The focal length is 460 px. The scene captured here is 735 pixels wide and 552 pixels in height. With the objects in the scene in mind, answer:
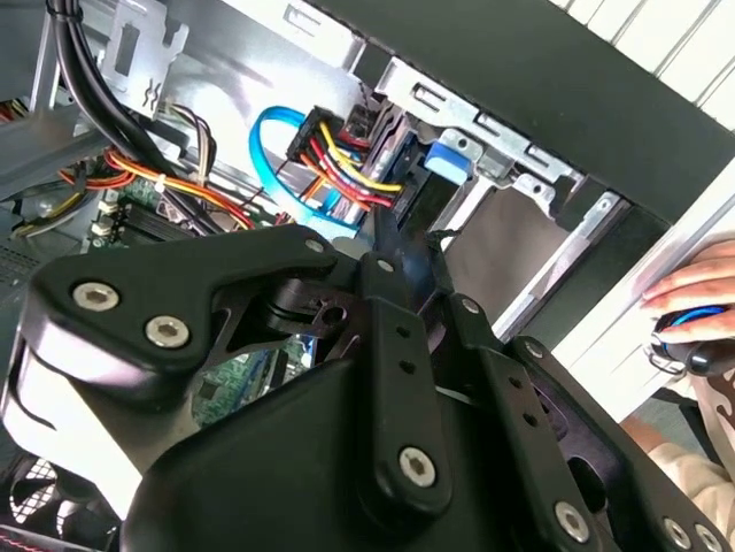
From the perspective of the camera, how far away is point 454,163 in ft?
0.559

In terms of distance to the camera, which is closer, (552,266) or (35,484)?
(552,266)

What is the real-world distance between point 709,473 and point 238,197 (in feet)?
1.824

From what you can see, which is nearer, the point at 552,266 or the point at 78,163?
the point at 552,266

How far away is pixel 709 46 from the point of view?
29.5cm

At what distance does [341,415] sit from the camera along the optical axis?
7.5cm

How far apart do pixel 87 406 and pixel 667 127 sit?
0.179 meters

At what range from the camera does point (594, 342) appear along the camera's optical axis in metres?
0.412

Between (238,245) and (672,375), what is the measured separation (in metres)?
0.472

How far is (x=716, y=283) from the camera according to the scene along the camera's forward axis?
1.118 ft

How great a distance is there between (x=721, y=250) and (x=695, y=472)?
28.0 cm

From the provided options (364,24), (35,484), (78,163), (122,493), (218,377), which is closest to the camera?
(122,493)

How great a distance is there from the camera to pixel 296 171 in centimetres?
33.7

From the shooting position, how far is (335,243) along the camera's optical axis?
134 mm

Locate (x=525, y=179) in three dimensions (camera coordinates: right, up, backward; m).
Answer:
(0.062, 0.036, -0.176)

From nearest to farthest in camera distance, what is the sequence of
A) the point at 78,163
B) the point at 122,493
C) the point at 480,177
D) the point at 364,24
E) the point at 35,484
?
1. the point at 122,493
2. the point at 364,24
3. the point at 480,177
4. the point at 78,163
5. the point at 35,484

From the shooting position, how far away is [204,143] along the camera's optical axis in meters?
0.271

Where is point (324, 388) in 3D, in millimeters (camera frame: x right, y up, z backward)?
(-7, -20, -78)

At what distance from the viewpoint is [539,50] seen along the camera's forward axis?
0.462 ft

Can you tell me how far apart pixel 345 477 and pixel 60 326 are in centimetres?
4.6

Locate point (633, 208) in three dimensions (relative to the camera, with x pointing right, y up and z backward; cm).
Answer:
(9.8, 2.4, -16.6)

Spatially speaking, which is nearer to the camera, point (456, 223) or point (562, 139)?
point (562, 139)
